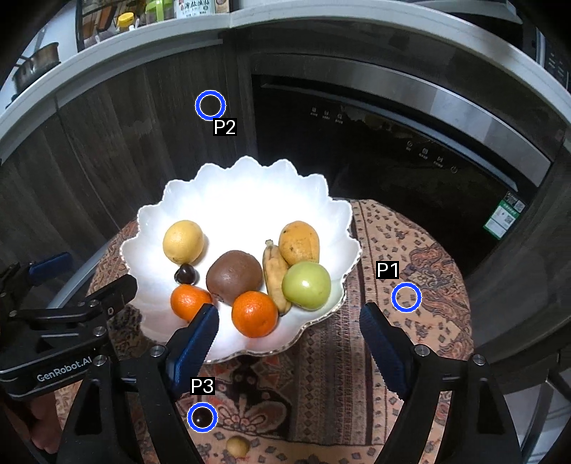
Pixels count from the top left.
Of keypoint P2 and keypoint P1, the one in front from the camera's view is keypoint P1.
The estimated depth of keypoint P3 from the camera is 15.8 centimeters.
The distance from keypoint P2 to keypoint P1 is 53.1 centimeters.
